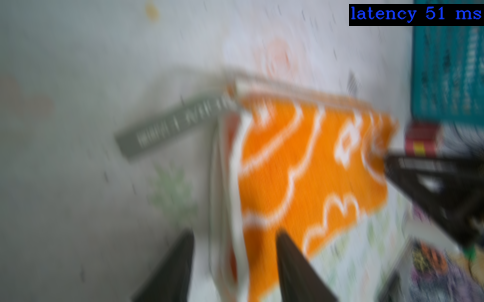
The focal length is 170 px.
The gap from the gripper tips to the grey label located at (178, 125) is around 6.7 cm.
